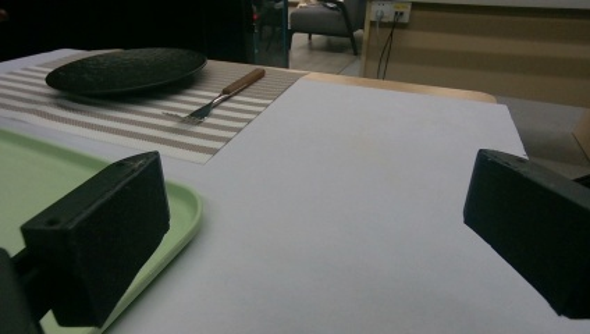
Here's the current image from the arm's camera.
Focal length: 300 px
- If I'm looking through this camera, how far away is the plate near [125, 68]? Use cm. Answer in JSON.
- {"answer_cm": 46.3}
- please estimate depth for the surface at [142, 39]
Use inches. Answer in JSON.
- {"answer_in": 49.8}
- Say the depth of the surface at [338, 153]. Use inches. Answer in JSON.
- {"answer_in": 11.0}
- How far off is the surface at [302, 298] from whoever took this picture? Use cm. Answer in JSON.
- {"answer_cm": 15.9}
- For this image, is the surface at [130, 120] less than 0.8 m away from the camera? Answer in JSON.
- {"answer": true}
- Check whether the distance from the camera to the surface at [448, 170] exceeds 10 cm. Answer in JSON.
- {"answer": true}
